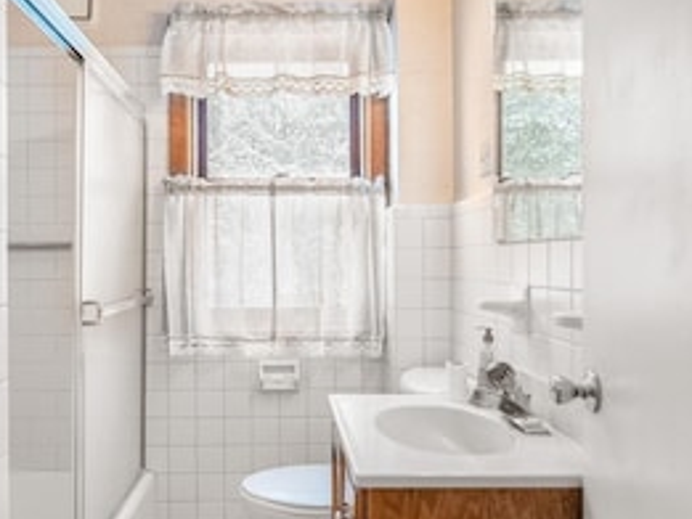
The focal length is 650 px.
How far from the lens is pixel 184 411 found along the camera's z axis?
2.54 m

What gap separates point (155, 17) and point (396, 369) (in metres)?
1.68

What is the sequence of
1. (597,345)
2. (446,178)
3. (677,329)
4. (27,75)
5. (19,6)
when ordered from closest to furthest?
(677,329), (597,345), (19,6), (27,75), (446,178)

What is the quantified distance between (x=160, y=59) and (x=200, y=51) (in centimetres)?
17

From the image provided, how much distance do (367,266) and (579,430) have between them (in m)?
1.24

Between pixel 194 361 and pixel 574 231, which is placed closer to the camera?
pixel 574 231

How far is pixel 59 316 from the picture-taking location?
1.83m

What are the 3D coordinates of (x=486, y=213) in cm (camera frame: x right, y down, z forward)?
(41, -14, 205)

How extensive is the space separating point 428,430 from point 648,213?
1.01 metres

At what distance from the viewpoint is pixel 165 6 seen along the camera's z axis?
8.33ft

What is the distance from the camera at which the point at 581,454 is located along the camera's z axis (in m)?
1.30

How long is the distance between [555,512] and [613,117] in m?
0.66

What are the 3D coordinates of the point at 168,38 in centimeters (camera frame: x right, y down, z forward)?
(-70, -86, 246)

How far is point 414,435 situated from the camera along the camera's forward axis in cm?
172

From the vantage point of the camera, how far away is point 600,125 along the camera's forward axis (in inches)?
39.8

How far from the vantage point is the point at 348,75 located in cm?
256

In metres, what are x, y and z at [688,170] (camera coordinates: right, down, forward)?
(0.37, -0.10, 0.77)

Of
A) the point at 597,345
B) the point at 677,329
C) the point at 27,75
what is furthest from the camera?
the point at 27,75

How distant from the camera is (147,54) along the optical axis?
254 centimetres

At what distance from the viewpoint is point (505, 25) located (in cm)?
186

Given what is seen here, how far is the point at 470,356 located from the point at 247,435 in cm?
96

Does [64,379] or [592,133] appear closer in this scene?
[592,133]

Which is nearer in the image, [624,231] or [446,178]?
[624,231]
